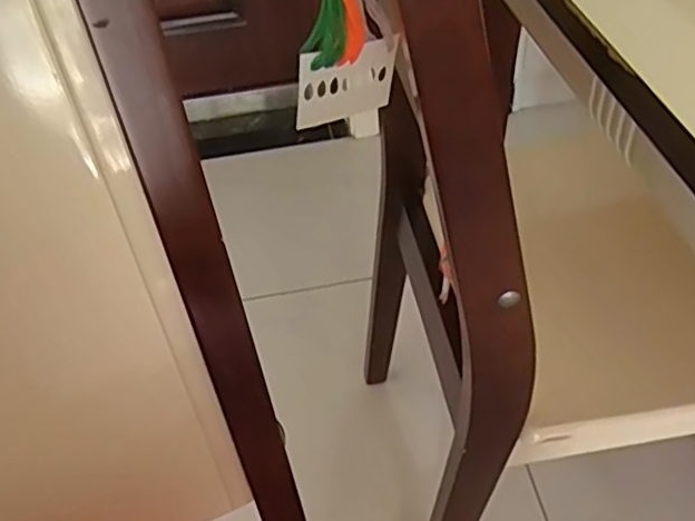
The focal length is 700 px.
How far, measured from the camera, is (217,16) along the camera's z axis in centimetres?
151.3

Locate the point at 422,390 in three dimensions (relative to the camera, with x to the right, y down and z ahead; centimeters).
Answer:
(12.3, 21.3, 113.9)

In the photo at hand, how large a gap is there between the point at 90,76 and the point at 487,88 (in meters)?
0.172

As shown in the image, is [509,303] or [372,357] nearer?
[509,303]

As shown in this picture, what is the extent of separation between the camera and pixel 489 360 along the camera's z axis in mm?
502

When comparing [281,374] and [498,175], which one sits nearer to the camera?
[498,175]

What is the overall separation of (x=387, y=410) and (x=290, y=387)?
0.165m

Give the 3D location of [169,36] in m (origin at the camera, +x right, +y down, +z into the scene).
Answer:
(-0.376, -0.476, 1.481)

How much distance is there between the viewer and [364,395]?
112.9cm

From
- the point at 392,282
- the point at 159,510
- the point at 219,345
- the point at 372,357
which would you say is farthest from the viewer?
the point at 372,357

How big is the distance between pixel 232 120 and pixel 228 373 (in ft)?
4.484

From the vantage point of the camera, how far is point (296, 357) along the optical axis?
110.8 cm

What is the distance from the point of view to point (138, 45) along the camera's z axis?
0.256 metres

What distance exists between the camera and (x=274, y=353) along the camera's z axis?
112.1cm

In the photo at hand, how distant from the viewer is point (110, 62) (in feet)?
0.846

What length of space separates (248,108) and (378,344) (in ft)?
2.975

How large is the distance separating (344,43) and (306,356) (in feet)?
2.259

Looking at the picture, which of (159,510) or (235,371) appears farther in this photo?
(159,510)

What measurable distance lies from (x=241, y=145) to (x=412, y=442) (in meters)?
0.873

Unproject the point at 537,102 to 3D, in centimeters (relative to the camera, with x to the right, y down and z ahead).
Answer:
(45.7, -37.9, 166.7)

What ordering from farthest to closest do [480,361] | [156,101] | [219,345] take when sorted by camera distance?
[480,361], [219,345], [156,101]

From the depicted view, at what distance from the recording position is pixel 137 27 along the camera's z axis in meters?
0.251

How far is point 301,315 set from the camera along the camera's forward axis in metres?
1.192
